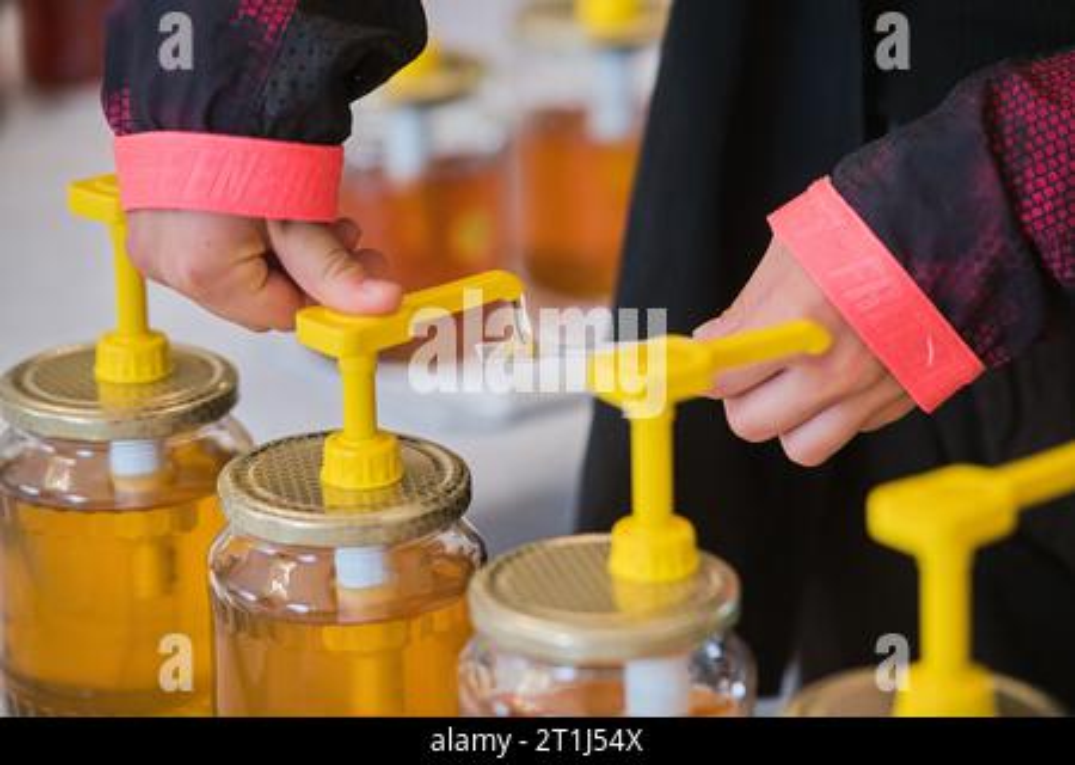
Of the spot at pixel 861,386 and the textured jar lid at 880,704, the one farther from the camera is the spot at pixel 861,386.
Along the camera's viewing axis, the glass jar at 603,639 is 0.931 metres out.
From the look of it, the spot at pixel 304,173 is 1.159 metres from the camera.
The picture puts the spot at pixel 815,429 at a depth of 1.124 metres.
